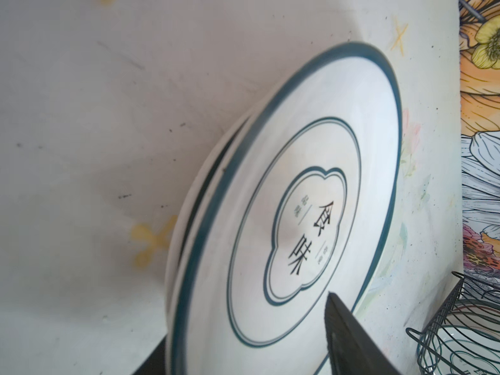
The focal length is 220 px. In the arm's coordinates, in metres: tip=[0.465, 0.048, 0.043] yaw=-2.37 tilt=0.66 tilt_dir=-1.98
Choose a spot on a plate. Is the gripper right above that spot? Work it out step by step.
Plate: pixel (335, 183)
Spot straight below the gripper: (231, 272)
Gap right in the image ≈ 0.072 m
Gap up in the image ≈ 0.040 m
Image right, in the arm's axes = (cos(yaw), sin(yaw)) = (cos(-2.37), sin(-2.37)) = (-0.717, -0.697)
Image up, in the arm's axes = (-sin(yaw), cos(yaw)) = (0.697, -0.717)
Move = gap right · image right + gap up · image up = 0.072 · (-0.717, -0.697) + 0.040 · (0.697, -0.717) = (-0.024, -0.079) m
Goal = tip + move = (0.465, 0.048) + (-0.024, -0.079) = (0.441, -0.031) m
Length of the move = √((-0.024)² + (-0.079)²) = 0.083 m
Lined up (within 0.02 m)? 0.083 ≥ 0.02, so no
